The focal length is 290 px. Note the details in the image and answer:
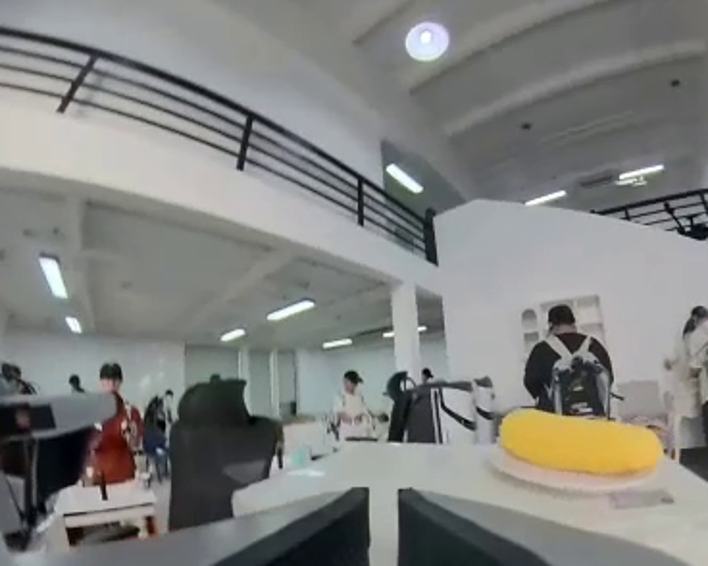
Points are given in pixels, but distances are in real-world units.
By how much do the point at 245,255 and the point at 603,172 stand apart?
8.359 m

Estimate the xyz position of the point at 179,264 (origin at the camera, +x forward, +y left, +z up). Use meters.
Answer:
(3.374, 2.140, 0.287)

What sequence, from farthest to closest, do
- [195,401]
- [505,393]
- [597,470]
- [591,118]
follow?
1. [591,118]
2. [505,393]
3. [195,401]
4. [597,470]

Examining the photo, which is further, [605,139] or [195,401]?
[605,139]

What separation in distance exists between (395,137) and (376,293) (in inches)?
106.40

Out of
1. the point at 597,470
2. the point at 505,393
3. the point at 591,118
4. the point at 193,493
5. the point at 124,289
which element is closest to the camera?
the point at 597,470

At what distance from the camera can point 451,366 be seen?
3.888 metres

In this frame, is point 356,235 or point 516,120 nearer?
point 356,235

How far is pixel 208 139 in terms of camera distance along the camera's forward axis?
99.80 inches

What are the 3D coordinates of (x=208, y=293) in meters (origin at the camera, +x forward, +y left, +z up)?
(4.311, 2.251, -0.105)

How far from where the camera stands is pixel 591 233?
2881 mm

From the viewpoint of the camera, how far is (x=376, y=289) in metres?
4.664

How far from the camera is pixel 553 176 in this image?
6.457 m

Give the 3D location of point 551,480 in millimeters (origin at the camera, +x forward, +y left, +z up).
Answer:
(159, -154, -148)

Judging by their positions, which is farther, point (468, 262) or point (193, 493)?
point (468, 262)

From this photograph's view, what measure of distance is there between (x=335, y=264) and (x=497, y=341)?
7.453ft

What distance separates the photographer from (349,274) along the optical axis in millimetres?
4136

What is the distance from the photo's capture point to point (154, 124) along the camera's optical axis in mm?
2143

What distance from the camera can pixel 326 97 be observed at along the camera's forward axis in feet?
13.353

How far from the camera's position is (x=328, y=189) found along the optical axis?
11.608ft

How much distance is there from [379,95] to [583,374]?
16.613 ft

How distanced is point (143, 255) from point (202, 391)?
9.340ft

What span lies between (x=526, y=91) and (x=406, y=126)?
244.1 cm
